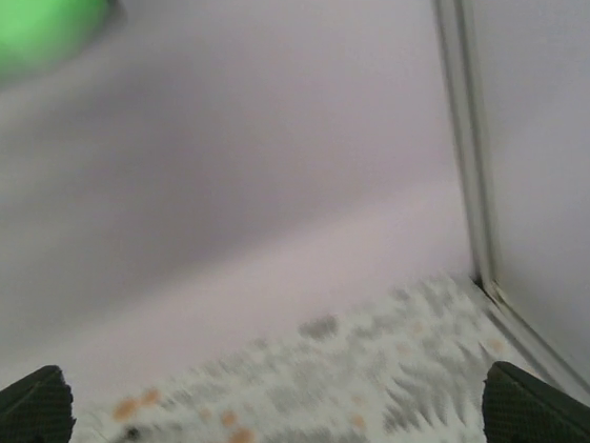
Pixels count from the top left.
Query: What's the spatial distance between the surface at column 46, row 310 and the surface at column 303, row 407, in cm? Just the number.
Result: 35.1
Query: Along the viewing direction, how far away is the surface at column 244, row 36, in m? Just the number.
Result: 0.468
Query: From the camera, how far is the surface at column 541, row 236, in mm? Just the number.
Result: 495
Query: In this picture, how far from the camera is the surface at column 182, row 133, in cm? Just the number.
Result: 50.0
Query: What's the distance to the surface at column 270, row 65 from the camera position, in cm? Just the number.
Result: 48.6
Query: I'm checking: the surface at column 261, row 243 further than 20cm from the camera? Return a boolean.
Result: true
